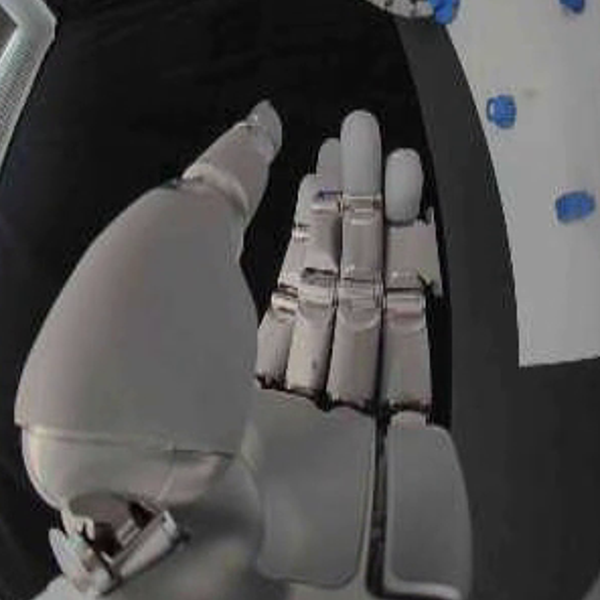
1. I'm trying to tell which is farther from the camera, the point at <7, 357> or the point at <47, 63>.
point at <47, 63>
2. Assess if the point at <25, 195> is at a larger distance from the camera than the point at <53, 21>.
No
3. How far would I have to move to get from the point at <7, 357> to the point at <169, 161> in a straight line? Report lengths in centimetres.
85.0
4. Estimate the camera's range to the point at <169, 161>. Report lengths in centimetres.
68.2
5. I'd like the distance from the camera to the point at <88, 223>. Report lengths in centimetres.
67.4
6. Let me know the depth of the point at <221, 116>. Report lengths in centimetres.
68.6
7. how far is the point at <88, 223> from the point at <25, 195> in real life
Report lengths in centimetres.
48.1
